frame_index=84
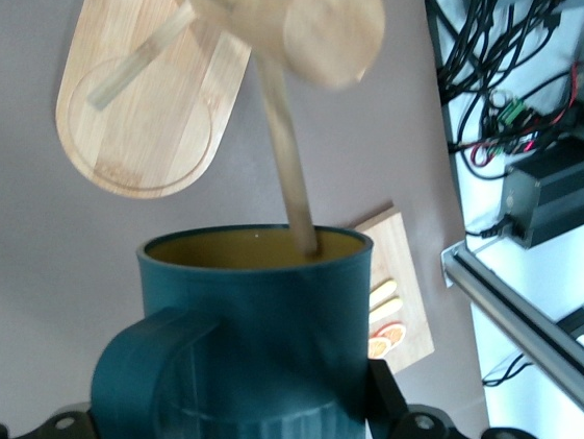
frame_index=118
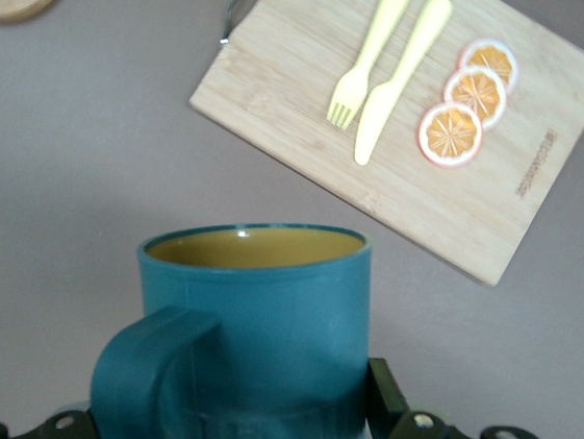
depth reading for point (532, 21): 39.2 centimeters
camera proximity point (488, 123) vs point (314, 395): point (314, 395)
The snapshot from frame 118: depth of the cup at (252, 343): 9.6 centimeters
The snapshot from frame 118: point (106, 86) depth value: 37.4 centimeters
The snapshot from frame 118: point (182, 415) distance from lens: 10.1 centimeters
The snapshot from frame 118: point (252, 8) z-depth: 37.6 centimeters
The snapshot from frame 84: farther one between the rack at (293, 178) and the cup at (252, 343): the rack
